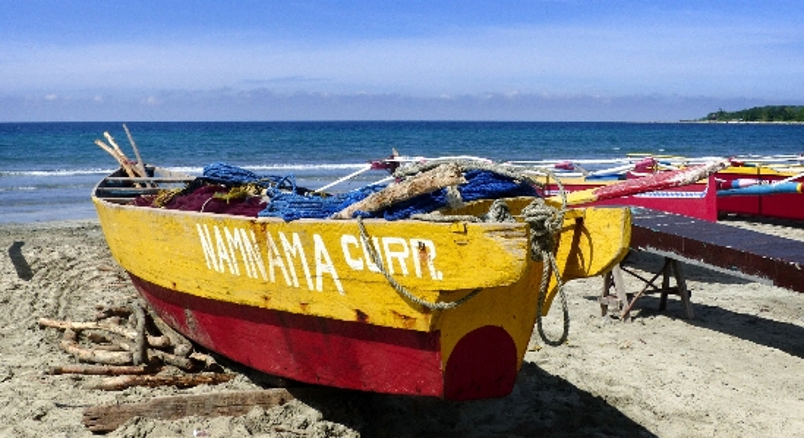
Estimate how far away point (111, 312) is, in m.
6.578
